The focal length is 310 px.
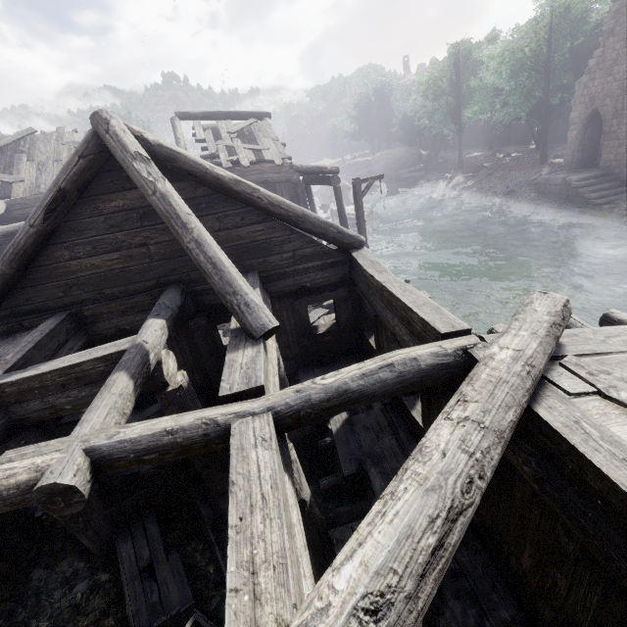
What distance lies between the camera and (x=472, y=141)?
5284 cm

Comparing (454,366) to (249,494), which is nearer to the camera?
(249,494)

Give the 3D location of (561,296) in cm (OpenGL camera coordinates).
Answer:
(255, 18, -322)

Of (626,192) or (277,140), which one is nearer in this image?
(277,140)

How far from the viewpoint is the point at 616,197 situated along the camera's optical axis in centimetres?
1994

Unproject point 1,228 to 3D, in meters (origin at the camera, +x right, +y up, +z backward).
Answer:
(-10.33, 2.81, -10.38)

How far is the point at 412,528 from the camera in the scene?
1596mm

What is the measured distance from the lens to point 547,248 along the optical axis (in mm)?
18344

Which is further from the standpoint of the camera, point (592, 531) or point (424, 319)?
point (424, 319)

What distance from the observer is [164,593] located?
17.9ft

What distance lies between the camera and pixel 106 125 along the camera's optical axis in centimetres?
505

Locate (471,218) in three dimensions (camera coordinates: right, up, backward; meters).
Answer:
(12.73, 7.61, -25.22)

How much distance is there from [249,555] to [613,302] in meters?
17.1

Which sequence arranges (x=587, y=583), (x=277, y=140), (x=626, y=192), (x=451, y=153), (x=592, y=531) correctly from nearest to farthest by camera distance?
(x=592, y=531)
(x=587, y=583)
(x=277, y=140)
(x=626, y=192)
(x=451, y=153)

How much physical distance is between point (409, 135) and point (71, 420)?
5019 centimetres

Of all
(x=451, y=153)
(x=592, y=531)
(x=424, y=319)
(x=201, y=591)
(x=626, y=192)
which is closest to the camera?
(x=592, y=531)

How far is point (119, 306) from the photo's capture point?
21.9 feet

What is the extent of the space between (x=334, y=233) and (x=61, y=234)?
5.41m

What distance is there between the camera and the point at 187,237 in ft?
14.8

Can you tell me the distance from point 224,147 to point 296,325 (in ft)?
37.2

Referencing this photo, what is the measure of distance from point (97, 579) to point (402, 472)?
725 cm

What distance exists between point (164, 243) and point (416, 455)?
247 inches

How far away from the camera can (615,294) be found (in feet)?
44.1
